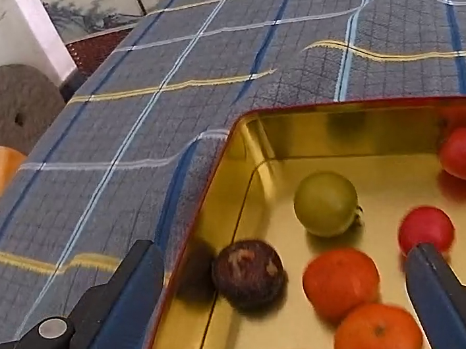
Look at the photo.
need width of the green fruit at (326, 199)
Answer in a sentence.
It measures about 3.6 cm.
